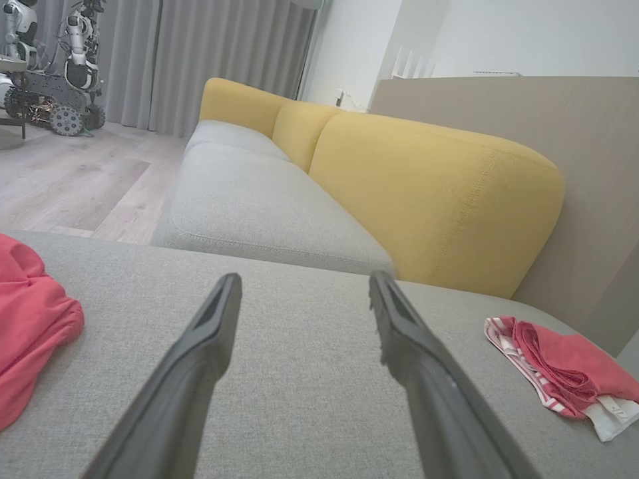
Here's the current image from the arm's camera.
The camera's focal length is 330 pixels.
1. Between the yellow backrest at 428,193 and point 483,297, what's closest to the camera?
Point 483,297.
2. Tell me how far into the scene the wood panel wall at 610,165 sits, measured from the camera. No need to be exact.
0.8 metres.
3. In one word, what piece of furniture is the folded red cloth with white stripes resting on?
Sofa
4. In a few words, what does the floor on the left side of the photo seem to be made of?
Light wood planks
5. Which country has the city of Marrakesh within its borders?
Marrakesh is in Morocco.
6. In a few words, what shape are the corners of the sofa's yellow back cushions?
Rounded
